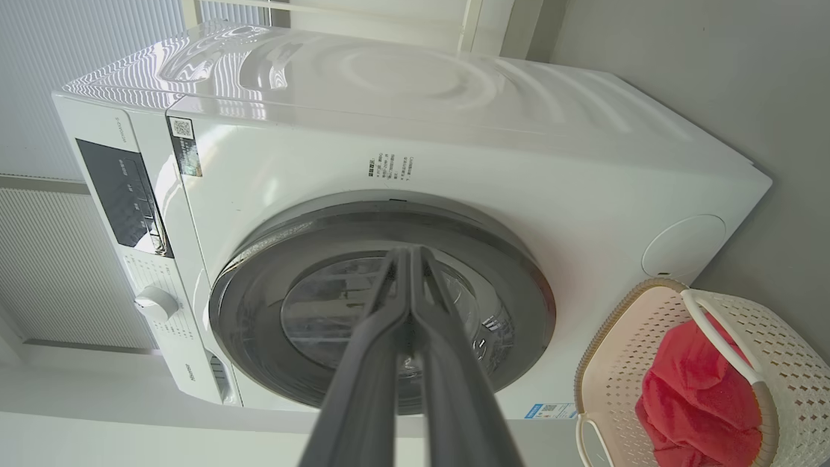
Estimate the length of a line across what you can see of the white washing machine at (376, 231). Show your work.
Physical size ≈ 77.6 cm
Opposite edges: (97, 198), (700, 270)
Size in the image = √((700 − 97)² + (270 − 198)²) = 607 px
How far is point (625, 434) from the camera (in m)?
0.53
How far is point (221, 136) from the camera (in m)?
0.37
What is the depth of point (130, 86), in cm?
39.6
